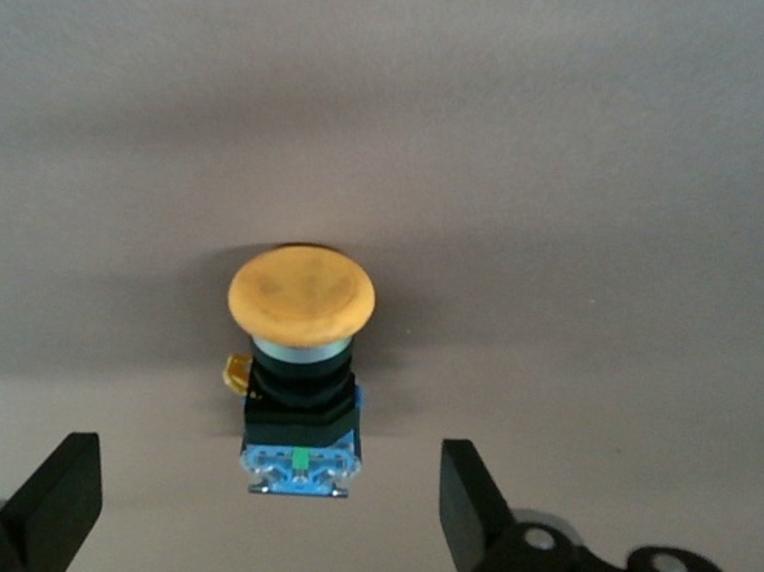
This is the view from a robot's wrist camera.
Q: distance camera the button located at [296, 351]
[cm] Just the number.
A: 15.5
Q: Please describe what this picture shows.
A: The picture shows a yellow-orange mushroom-style push button with a black body and a blue base on a plain greyish surface, with two black gripper jaws at the lower edge.
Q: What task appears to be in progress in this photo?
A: A gripper appears to be positioned to approach or pick up the object in front of it.
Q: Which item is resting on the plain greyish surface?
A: A push button with a rounded yellow-orange cap is resting on the surface.
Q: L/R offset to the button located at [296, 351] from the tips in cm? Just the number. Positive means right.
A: 0.7
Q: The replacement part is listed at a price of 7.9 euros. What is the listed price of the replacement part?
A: The listed price of the replacement part is 7.9 euros.
